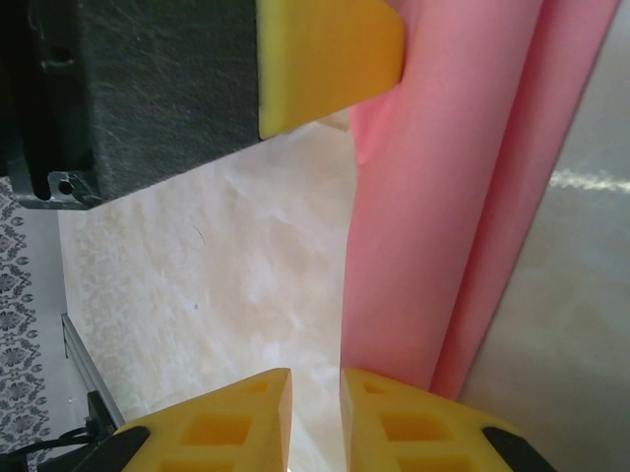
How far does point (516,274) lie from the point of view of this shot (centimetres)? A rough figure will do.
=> roughly 8 cm
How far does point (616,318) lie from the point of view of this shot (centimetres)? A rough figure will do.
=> roughly 7 cm
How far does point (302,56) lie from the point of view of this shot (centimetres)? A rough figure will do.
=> roughly 6 cm
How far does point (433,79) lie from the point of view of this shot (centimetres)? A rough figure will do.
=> roughly 7 cm
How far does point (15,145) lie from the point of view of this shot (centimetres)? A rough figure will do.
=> roughly 6 cm
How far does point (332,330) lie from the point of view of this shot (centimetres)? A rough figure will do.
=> roughly 12 cm
